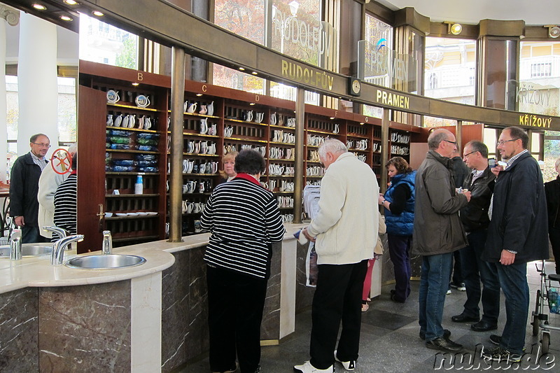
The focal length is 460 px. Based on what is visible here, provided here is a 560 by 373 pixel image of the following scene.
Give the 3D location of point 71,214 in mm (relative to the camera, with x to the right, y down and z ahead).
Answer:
(-1567, 210, 3422)

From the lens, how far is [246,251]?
9.93 feet

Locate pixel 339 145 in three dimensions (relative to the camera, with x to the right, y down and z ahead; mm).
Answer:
(421, -294, 3246)

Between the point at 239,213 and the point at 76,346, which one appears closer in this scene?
the point at 76,346

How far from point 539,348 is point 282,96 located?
18.9ft

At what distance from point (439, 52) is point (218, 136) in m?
8.74

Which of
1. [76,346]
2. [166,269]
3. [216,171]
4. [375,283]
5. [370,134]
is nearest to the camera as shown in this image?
[76,346]

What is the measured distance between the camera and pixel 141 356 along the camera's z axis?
8.64ft

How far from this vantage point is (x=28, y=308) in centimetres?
230

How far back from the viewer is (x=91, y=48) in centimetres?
555

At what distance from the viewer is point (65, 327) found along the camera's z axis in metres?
2.39

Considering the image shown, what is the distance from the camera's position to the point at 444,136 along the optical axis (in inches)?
149

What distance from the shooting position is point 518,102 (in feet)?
30.3

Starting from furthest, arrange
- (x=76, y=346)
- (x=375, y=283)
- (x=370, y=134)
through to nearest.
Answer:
(x=370, y=134), (x=375, y=283), (x=76, y=346)

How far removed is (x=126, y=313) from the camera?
2.55 meters

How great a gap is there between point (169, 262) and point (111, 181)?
13.0 feet

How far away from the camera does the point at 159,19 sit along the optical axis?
3.08m

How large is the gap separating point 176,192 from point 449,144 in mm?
2253

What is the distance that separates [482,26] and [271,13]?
401 inches

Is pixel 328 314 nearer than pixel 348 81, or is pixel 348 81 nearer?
pixel 328 314

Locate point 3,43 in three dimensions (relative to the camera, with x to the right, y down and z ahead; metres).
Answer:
(-1.83, -0.94, 3.02)

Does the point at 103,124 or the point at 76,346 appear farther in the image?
the point at 103,124

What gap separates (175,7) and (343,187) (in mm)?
1736
